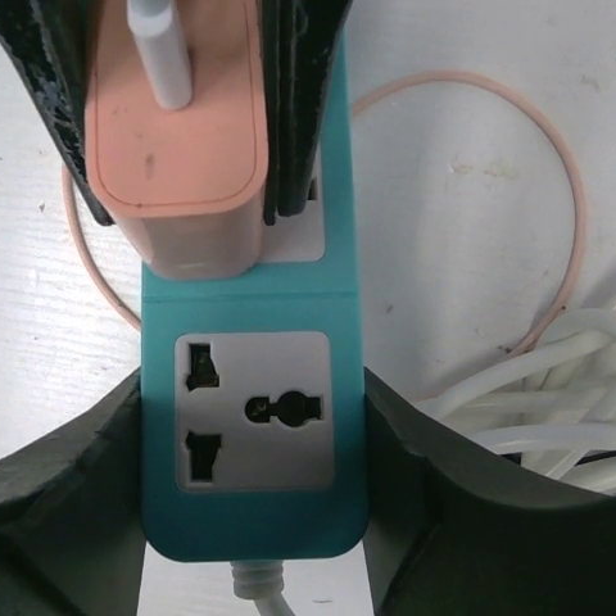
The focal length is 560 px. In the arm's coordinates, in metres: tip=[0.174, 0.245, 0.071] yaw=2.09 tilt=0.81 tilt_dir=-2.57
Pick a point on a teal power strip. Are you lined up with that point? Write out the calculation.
Teal power strip: pixel (227, 512)
Where the gripper would land if lowered vertically: (256, 379)
Gap right in the picture ≈ -0.004 m
Gap up in the picture ≈ -0.022 m
Picture right, in the arm's axes = (cos(yaw), sin(yaw)) = (cos(2.09), sin(2.09)) = (-0.496, 0.868)
Picture up, in the arm's axes = (-sin(yaw), cos(yaw)) = (-0.868, -0.496)
Move = gap right × picture right + gap up × picture up = -0.004 × (-0.496, 0.868) + (-0.022) × (-0.868, -0.496) = (0.021, 0.007) m
New position = tip + move = (0.174, 0.245) + (0.021, 0.007) = (0.195, 0.252) m
Distance to move = √(0.021² + 0.007²) = 0.022 m
Lined up (within 0.02 m)? 0.022 ≥ 0.02, so no
